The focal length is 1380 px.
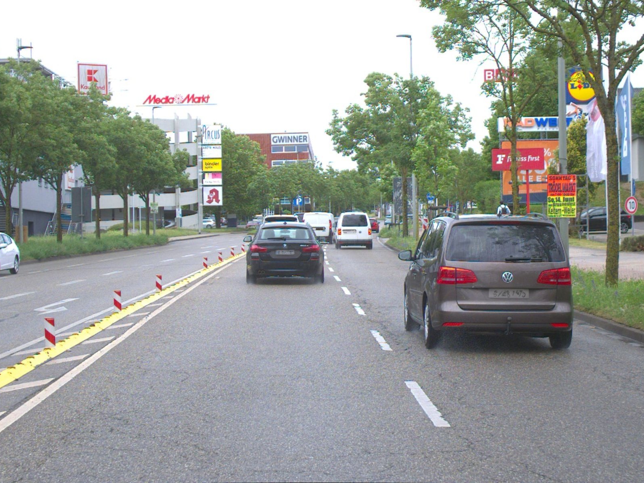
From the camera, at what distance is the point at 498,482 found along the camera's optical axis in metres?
8.29

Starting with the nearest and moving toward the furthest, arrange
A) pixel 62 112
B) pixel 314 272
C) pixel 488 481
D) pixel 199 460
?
pixel 488 481 → pixel 199 460 → pixel 314 272 → pixel 62 112

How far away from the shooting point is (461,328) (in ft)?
50.0

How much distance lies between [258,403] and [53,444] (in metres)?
2.58

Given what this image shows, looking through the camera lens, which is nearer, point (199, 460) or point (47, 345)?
point (199, 460)

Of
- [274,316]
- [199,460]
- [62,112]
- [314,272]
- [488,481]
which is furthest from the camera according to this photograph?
[62,112]

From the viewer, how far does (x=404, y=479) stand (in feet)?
27.5

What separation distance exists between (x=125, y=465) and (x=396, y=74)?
64.3m

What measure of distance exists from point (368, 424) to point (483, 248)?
5.42m

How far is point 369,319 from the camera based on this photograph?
70.7 feet

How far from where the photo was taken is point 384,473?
27.8 ft

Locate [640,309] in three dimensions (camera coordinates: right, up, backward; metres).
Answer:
(4.54, -0.96, -19.72)

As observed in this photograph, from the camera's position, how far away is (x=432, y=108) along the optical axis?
2444 inches

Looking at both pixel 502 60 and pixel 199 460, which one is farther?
pixel 502 60

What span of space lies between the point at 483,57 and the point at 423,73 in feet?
93.0

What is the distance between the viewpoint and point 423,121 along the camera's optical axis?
62238 millimetres

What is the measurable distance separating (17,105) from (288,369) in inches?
1607

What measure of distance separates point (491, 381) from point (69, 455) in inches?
214

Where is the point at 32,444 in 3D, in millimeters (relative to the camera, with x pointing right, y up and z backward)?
(-2025, -1414, -9647)

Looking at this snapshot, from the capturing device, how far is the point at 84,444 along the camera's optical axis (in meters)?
9.71

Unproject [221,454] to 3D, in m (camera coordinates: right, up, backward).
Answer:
(-0.68, -1.43, -9.30)

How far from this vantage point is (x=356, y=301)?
85.4ft

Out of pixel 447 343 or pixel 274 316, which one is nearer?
pixel 447 343
